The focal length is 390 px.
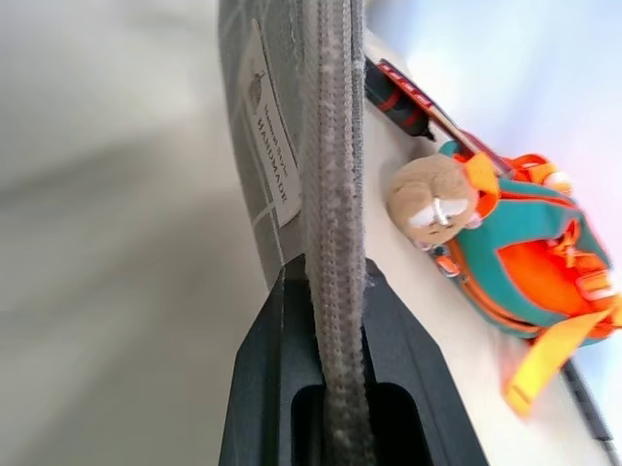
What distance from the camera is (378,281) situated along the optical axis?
0.074 m

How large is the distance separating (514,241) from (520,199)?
0.037m

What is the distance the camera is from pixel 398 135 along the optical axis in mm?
500

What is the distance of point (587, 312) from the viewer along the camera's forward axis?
0.363m

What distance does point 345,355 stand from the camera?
0.061 metres

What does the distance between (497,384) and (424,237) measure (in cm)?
14.2

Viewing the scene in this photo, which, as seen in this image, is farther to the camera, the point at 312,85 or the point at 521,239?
the point at 521,239

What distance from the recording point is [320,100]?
6.3cm

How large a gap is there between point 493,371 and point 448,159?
18.9 cm

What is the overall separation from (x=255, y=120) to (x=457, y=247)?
27.0cm

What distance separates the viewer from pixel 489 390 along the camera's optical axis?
1.026ft

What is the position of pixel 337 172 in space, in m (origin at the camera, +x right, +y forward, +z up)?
(0.005, 0.063, 0.010)

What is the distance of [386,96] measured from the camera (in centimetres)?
45.1

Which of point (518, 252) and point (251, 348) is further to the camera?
point (518, 252)

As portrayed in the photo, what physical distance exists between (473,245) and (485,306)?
0.204 ft

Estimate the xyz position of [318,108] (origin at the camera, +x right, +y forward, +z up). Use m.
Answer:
(0.002, 0.064, 0.021)

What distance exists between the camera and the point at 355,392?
61mm

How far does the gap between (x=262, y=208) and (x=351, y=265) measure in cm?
7.2

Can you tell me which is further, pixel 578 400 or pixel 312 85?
pixel 578 400

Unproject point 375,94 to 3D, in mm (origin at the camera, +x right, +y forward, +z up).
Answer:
(83, 450, 163)

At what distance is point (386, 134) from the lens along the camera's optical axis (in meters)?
0.475
